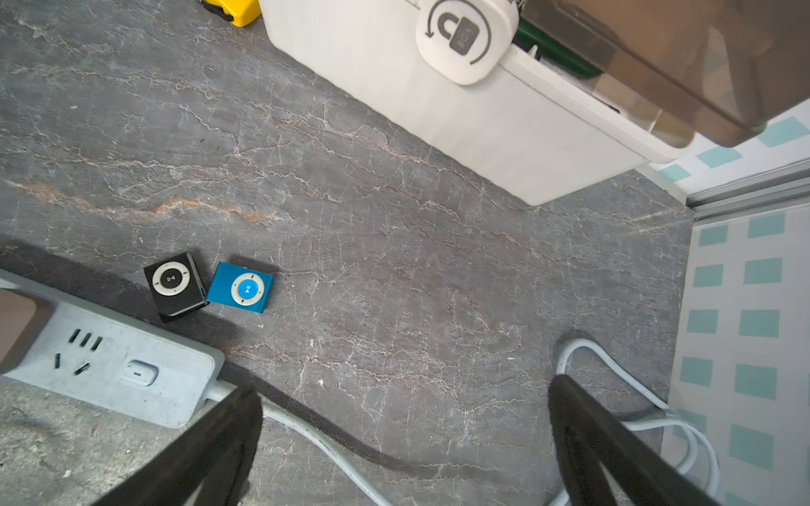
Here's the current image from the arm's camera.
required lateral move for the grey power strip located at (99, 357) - Left
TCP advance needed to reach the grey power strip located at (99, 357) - 2.5 in
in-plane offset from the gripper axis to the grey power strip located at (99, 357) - 7.3 in left, 1.9 in down
